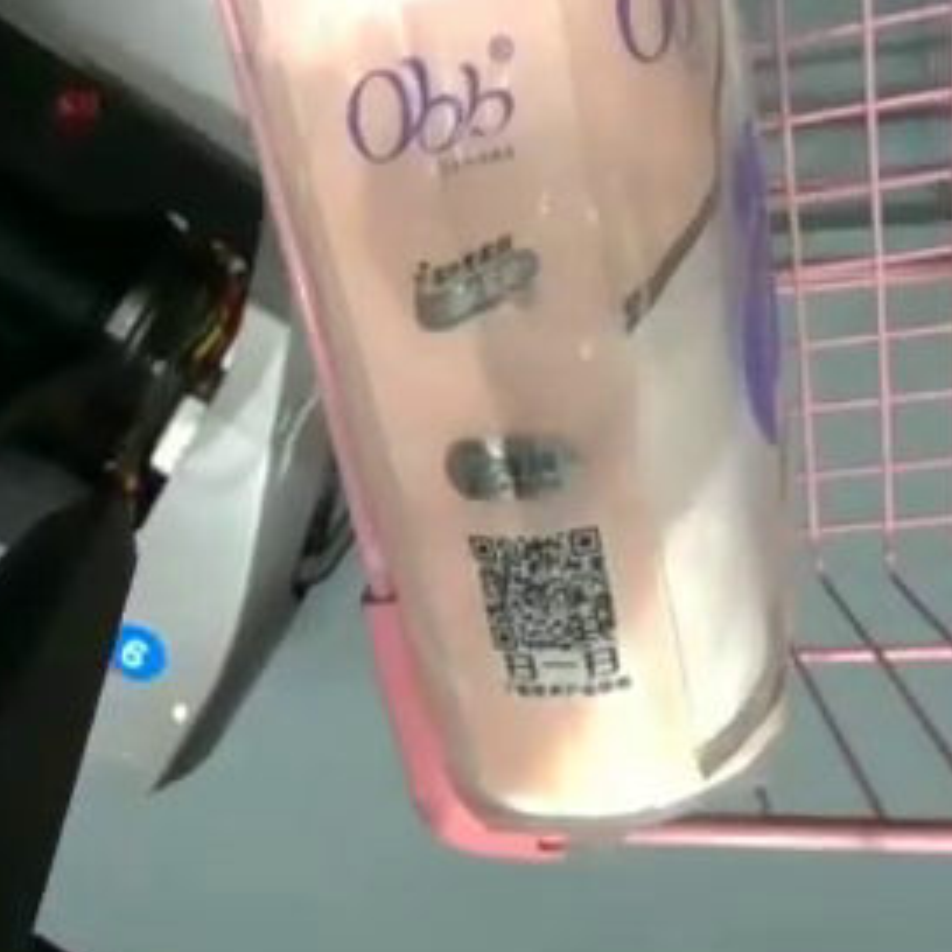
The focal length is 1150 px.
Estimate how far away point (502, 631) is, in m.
0.236
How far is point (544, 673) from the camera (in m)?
0.237
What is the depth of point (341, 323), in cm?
22.1
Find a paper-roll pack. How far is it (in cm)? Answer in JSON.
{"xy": [498, 85], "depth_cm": 19.1}
